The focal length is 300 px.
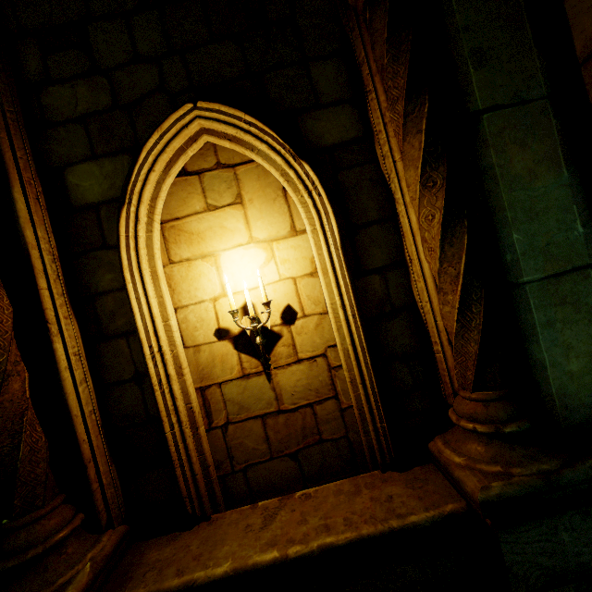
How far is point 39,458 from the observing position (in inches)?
103

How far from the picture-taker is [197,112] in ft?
9.54

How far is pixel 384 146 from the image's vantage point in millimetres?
2881

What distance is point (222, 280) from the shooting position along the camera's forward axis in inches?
123

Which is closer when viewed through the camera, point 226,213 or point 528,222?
point 528,222

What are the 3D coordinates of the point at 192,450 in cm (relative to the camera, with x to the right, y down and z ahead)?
(-102, 152, 292)

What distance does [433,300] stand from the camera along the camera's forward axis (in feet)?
9.31

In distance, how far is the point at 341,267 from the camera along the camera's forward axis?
2.90 meters

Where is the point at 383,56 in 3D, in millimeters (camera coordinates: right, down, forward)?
(779, -2132, 2639)

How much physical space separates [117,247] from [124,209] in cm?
37

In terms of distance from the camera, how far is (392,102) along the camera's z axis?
105 inches

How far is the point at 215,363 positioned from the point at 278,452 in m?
1.15

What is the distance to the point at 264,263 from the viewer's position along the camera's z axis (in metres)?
3.13

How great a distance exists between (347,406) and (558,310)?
2.03 meters

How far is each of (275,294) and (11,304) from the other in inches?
95.6

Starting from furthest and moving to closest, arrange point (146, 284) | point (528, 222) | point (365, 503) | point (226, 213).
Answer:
point (226, 213) → point (146, 284) → point (365, 503) → point (528, 222)

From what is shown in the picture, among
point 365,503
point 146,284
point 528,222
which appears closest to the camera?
point 528,222

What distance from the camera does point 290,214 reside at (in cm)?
314

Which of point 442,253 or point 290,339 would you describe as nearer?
point 442,253

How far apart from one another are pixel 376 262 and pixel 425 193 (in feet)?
2.41

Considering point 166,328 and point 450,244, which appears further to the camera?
point 166,328

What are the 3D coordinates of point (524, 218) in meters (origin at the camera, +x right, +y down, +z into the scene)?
(1.82, -0.62, 2.36)

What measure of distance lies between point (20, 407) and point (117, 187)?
216cm
